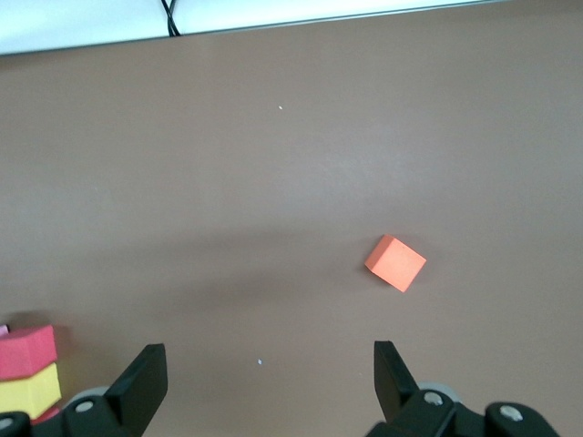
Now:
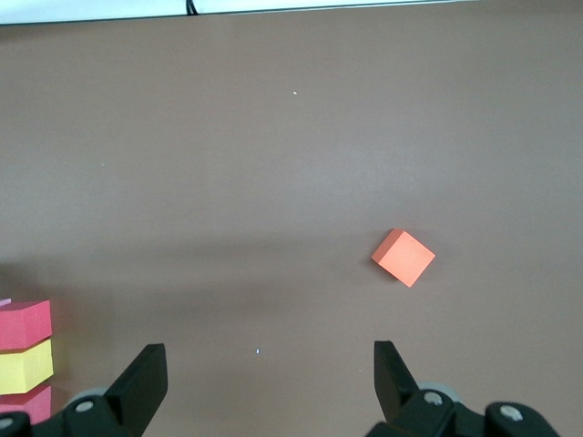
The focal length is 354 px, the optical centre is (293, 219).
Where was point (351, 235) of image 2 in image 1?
[343, 243]
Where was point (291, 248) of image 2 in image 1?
[286, 259]
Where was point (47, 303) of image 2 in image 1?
[50, 328]
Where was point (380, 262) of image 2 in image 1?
[373, 269]
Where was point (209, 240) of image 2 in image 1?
[205, 257]
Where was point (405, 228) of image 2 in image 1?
[396, 234]
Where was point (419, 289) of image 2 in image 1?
[412, 293]
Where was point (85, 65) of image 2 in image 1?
[71, 91]
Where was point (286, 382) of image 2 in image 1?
[289, 390]
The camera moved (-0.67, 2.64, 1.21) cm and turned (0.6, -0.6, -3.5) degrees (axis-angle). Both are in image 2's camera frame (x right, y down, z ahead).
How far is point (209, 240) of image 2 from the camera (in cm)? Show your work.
Match in image 1: (205, 257)
Lens distortion: small
With the camera's turn undone = (205, 257) rotated by (-0.6, 0.6, 3.5) degrees = (207, 255)
Shift in y = 255 - 240 = 15 px
Pixels from centre = 255 - 219 = 36 px
Depth = (focal length × move down - pixels from centre × move ahead) / shift = (354 × 2.64 - 36 × 1.21) / 15 = (934.56 - 43.56) / 15 = 891 / 15 = 59.4 cm
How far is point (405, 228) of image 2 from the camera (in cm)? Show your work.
Match in image 1: (396, 234)
Lens distortion: small
With the camera's turn undone = (396, 234) rotated by (-0.6, 0.6, 3.5) degrees = (399, 244)
Shift in y = 244 - 228 = 16 px
Pixels from centre = 244 - 219 = 25 px
Depth = (focal length × move down - pixels from centre × move ahead) / shift = (354 × 2.64 - 25 × 1.21) / 16 = (934.56 - 30.25) / 16 = 904.31 / 16 = 56.5 cm
